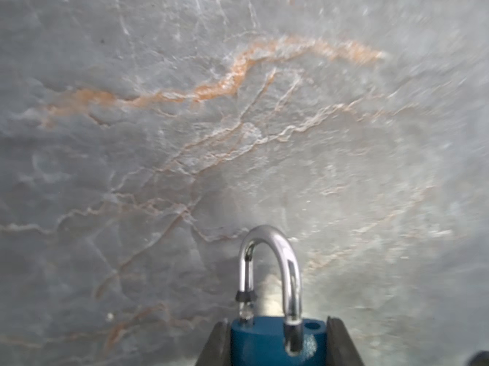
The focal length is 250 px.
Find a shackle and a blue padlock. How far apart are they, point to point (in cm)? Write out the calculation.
Shackle: pixel (289, 274), depth ≈ 8.0 cm
Blue padlock: pixel (279, 347), depth ≈ 8.1 cm
Offset in the image plane ≈ 2.3 cm
Depth offset = 8.1 - 8.0 = 0.1 cm
Distance = √(offset in the image plane² + depth offset²) = √(2.3² + 0.1²) = 2.3 cm
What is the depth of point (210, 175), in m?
0.11
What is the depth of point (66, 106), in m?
0.09
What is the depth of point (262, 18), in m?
0.12
